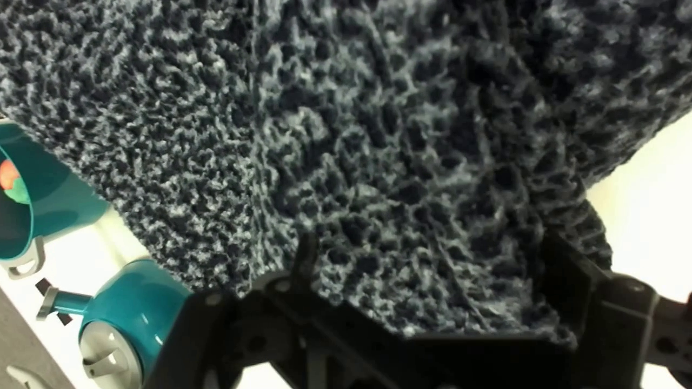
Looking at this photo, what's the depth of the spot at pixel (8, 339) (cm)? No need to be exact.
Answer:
80 cm or so.
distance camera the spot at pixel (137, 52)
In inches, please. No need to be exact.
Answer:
Somewhere near 8 in.
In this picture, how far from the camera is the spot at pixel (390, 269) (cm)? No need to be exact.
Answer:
About 16 cm from the camera.
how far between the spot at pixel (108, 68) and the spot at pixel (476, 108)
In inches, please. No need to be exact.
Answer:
It's about 7 in.
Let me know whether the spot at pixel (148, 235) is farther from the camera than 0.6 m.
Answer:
no
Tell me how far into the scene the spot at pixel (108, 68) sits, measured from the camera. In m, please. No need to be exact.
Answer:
Estimated at 0.20 m.
